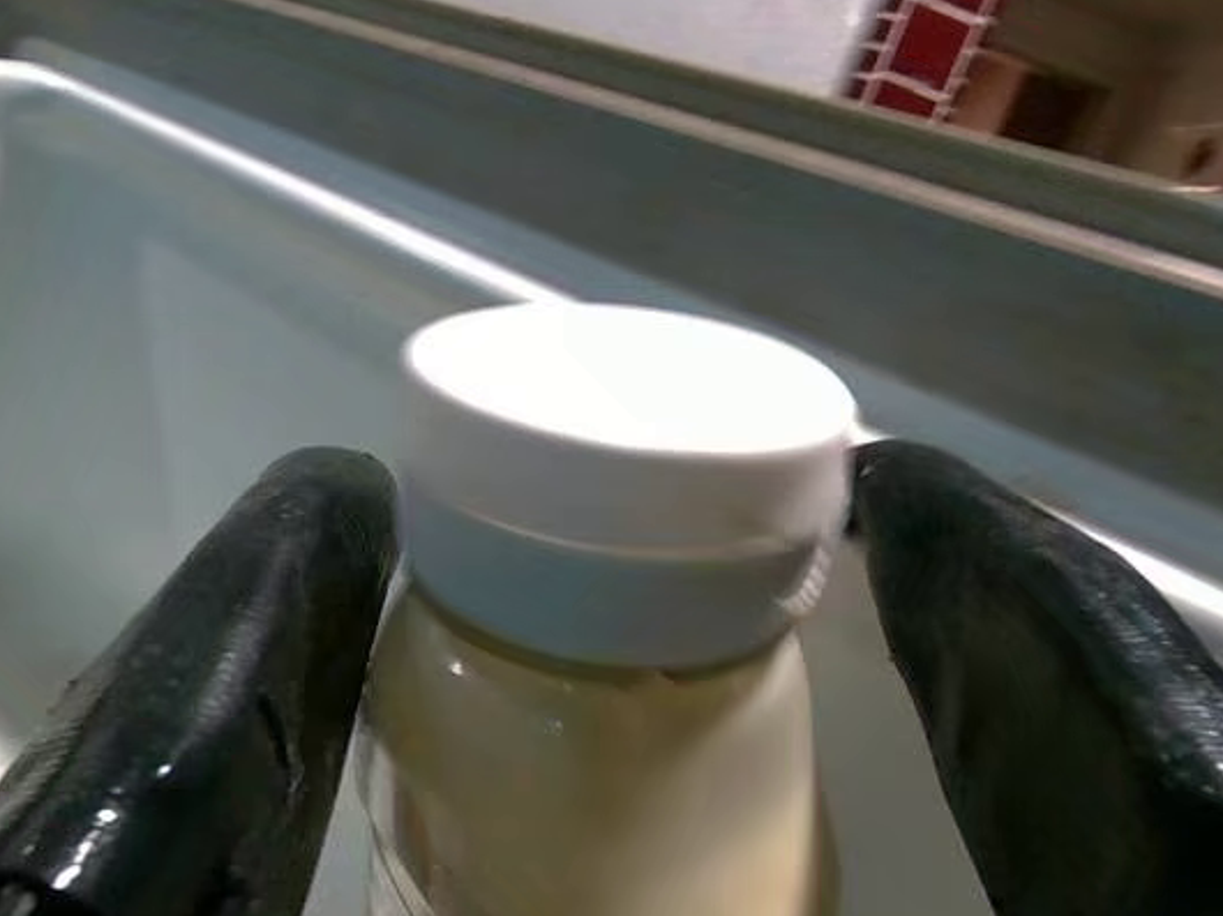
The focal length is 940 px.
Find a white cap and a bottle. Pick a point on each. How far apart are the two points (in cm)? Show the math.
White cap: pixel (626, 476), depth ≈ 7.0 cm
Bottle: pixel (591, 783), depth ≈ 7.5 cm
Offset across the image ≈ 2.5 cm
Depth offset = 7.5 - 7.0 = 0.5 cm
Distance = √(offset across the image² + depth offset²) = √(2.5² + 0.5²) = 2.5 cm
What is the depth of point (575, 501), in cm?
7.1
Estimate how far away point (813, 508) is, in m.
0.078
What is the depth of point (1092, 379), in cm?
12.8
